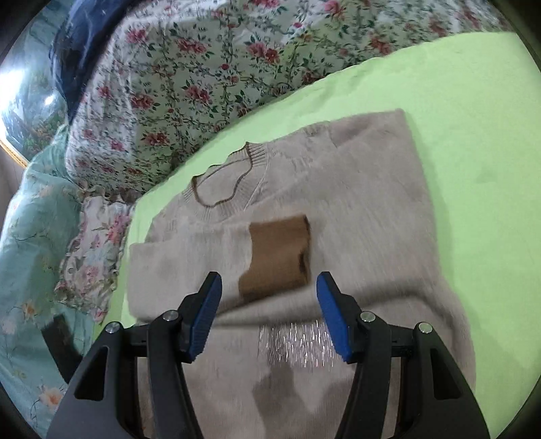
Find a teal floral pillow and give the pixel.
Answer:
[30,236]

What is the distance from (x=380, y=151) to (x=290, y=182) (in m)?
0.100

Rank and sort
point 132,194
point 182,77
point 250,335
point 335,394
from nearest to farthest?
point 335,394
point 250,335
point 182,77
point 132,194

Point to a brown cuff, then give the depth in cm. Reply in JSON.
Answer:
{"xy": [277, 260], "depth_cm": 18.0}

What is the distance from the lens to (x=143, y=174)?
0.465m

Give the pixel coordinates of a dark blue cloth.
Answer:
[81,44]

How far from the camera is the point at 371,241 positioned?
5.75 inches

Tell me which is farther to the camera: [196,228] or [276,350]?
[196,228]

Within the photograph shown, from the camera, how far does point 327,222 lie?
182 millimetres

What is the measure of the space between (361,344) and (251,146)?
0.266 m

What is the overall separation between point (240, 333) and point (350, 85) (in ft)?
1.121

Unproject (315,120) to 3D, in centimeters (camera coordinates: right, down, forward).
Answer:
(6.0, -13.7, 24.9)

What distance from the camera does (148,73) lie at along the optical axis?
24.9cm

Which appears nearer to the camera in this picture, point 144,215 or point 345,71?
point 345,71

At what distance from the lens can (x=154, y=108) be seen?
31.2 centimetres

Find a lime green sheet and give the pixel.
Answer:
[473, 111]

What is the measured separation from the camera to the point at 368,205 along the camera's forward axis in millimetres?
161

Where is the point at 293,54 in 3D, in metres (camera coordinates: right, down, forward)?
(0.037, -0.264, 0.246)

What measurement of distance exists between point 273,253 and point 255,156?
141mm

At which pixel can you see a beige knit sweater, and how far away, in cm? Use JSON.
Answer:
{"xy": [355, 216], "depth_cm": 16.6}

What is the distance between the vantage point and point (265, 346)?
16.6 cm

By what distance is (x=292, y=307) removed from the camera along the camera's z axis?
0.522 ft

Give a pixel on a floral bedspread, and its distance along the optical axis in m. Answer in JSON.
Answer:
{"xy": [189, 84], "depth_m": 0.291}
